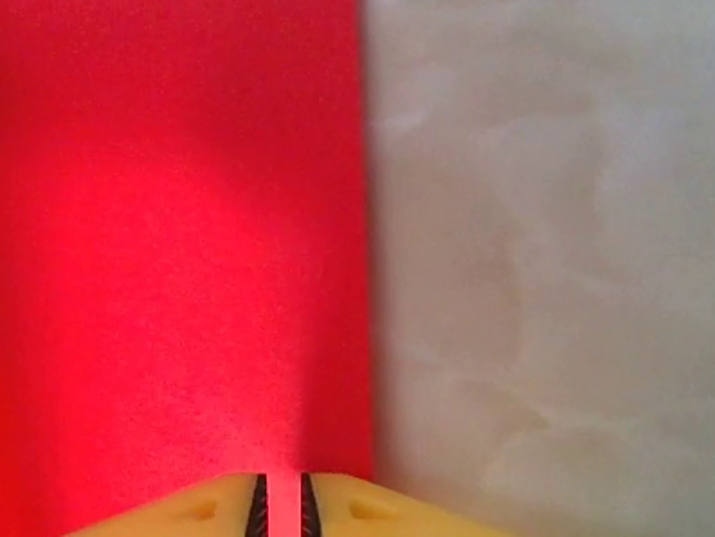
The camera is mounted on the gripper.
Question: Check which of the point at (x=150, y=427) and the point at (x=510, y=91) is farther from the camera.
Answer: the point at (x=150, y=427)

Question: Which is nearer to us in this shot, the point at (x=606, y=217) or the point at (x=209, y=303)?
Answer: the point at (x=606, y=217)

Question: What distance separates the point at (x=215, y=370) from the point at (x=209, y=303) in meters?
Answer: 0.010m

Question: Is it more than 0.21m from the camera to the point at (x=8, y=105)? Reply YES or NO.
Answer: NO

Question: What is the depth value of the point at (x=314, y=305) in meters?
Answer: 0.088m

Question: distance camera the point at (x=215, y=370)
Report lengths in meters.
Answer: 0.100m

Question: Based on this photo, what's the distance between the point at (x=510, y=91) and the point at (x=150, y=427) in meters?
Answer: 0.076m

